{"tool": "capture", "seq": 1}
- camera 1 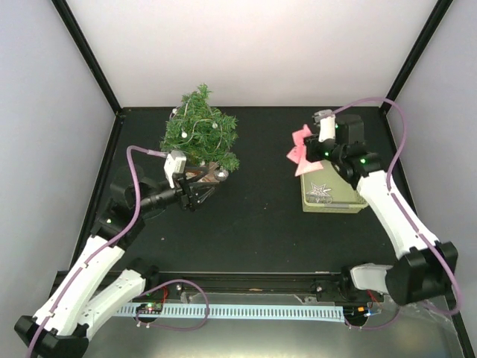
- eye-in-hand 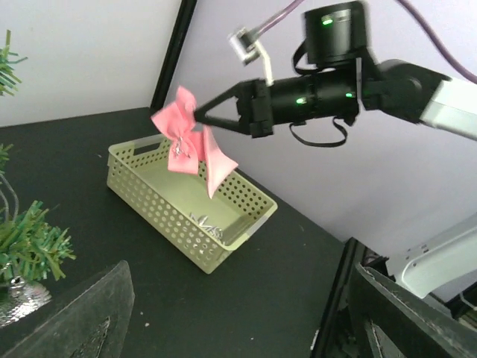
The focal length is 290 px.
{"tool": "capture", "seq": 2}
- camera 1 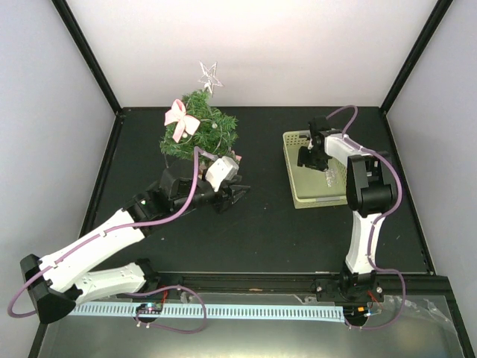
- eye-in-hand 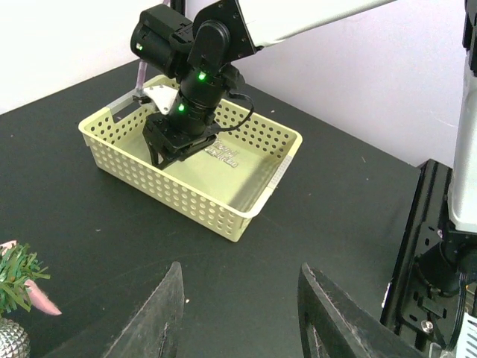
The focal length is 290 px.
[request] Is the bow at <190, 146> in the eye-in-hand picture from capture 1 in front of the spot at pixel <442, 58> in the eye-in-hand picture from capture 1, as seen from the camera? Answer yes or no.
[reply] Yes
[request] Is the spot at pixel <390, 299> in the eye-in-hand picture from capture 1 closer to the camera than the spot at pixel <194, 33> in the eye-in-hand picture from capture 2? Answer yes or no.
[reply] Yes
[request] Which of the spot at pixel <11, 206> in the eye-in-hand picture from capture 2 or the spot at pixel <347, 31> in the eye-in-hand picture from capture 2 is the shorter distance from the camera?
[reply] The spot at pixel <11, 206> in the eye-in-hand picture from capture 2
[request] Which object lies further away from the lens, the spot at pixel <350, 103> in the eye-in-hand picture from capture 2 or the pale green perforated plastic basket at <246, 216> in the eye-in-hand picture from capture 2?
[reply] The spot at pixel <350, 103> in the eye-in-hand picture from capture 2
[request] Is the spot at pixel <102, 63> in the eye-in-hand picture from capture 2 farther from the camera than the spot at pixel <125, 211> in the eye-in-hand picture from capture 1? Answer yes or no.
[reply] Yes
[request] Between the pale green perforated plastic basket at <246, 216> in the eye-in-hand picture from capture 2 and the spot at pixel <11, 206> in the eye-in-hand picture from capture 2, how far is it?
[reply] 33.6 cm
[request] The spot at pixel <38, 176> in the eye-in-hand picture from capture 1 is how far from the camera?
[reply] 51.6 cm
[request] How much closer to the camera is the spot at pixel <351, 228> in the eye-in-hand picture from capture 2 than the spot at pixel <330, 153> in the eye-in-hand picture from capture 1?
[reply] 28.5 cm
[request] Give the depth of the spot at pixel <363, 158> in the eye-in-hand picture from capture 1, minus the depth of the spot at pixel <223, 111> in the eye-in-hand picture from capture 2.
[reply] 18.6 cm
